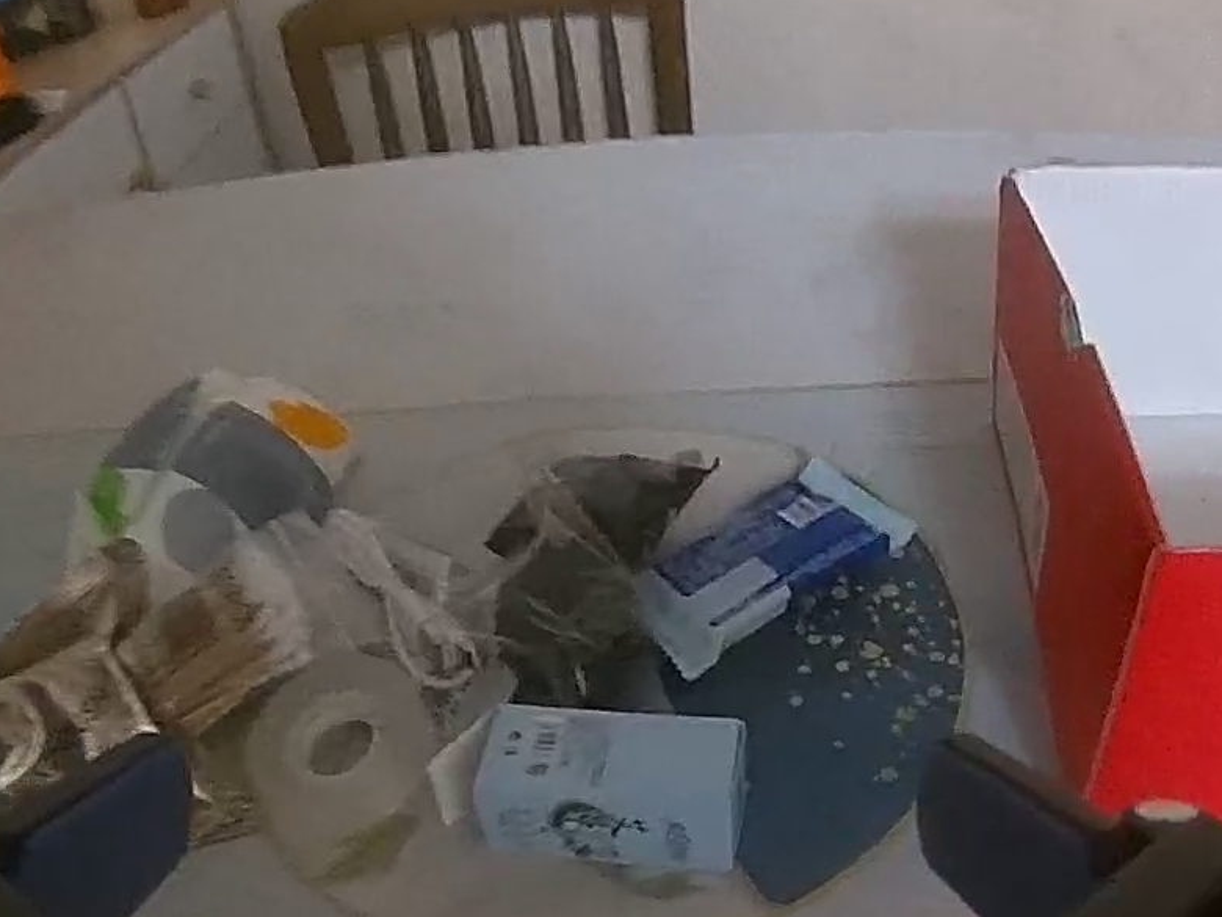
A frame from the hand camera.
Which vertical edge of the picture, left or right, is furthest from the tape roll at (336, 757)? right
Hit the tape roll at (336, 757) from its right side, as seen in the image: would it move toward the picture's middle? no
